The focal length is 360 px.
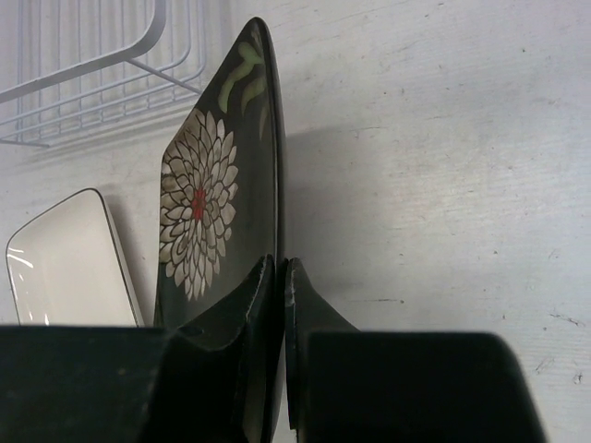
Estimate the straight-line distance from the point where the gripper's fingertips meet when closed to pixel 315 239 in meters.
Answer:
0.147

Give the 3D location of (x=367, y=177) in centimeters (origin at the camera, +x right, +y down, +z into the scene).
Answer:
(5.6, -3.8, 28.1)

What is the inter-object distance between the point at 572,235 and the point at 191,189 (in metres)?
0.262

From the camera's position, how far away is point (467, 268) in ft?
0.830

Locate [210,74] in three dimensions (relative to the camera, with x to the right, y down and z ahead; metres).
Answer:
(-0.081, -0.144, 0.339)

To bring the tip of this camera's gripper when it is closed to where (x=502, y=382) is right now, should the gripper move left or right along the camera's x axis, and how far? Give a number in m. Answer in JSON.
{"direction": "right", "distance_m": 0.025}

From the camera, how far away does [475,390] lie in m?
0.032

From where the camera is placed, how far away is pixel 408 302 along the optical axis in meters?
0.267

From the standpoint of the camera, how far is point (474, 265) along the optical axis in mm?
252

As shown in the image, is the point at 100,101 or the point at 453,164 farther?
the point at 100,101

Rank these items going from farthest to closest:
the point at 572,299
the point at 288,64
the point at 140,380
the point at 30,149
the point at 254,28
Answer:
the point at 30,149
the point at 288,64
the point at 572,299
the point at 254,28
the point at 140,380

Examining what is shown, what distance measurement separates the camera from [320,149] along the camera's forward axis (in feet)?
0.973

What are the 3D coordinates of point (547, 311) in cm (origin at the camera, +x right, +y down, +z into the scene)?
(16.5, 5.5, 23.4)

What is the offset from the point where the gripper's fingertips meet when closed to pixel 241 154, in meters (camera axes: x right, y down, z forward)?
(-0.024, -0.057, 0.054)

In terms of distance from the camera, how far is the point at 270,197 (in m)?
0.147

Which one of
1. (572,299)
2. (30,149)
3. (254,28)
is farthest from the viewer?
(30,149)

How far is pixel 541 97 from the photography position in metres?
0.240

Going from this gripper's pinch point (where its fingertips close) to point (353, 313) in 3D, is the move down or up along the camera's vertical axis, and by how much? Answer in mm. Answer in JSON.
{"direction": "down", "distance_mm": 51}

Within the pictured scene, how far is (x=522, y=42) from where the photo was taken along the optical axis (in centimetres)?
24.6

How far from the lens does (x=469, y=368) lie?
0.108 ft

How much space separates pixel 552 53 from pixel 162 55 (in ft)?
1.100

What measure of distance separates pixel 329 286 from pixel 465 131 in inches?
6.03

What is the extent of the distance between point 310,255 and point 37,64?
0.413 m

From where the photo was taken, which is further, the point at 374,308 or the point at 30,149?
the point at 30,149

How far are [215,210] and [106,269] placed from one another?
181mm

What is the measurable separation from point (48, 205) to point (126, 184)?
0.403ft
